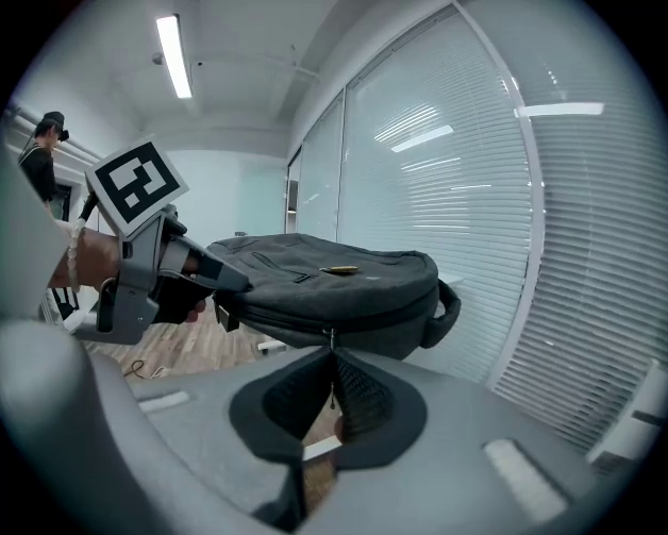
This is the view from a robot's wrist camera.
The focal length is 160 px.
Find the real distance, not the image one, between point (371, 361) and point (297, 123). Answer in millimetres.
3423 millimetres
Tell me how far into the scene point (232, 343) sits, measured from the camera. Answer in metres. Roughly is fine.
1.40 metres
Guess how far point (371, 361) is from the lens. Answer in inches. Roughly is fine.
3 inches
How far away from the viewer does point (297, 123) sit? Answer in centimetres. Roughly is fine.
223 centimetres
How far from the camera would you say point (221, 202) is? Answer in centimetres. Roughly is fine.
238 centimetres
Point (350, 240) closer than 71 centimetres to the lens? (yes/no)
no
